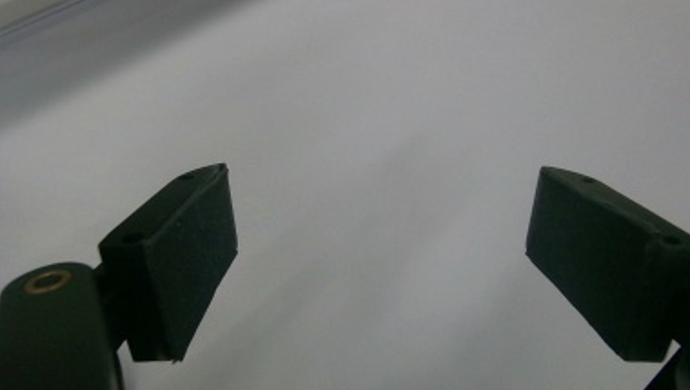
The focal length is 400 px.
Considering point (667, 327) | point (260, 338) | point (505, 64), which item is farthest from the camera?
point (505, 64)

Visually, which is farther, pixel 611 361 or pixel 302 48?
pixel 302 48

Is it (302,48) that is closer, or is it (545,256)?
(545,256)

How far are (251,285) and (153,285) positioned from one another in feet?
0.29

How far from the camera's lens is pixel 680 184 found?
0.19 meters

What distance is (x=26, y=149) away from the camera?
0.17m

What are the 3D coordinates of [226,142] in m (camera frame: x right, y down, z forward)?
(-0.053, -0.023, 0.178)

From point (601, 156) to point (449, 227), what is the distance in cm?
8.9

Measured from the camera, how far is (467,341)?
6.09 inches

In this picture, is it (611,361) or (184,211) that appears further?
(611,361)

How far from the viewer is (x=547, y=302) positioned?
0.16 metres

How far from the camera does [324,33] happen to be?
20.2 centimetres

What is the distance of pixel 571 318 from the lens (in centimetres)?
16.1

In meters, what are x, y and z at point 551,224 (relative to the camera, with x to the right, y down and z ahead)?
(0.052, 0.007, 0.097)

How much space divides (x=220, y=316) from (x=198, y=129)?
0.271 ft

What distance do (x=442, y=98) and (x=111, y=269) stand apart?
0.16m

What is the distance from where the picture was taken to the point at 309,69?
19.4 cm

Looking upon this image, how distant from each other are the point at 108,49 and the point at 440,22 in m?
0.17

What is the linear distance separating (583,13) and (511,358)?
0.20 m

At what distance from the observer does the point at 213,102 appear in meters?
0.18

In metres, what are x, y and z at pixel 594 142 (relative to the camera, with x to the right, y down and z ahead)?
(0.124, -0.026, 0.192)

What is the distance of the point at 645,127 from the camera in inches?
7.76

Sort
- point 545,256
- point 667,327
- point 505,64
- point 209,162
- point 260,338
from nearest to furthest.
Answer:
point 667,327, point 545,256, point 260,338, point 209,162, point 505,64
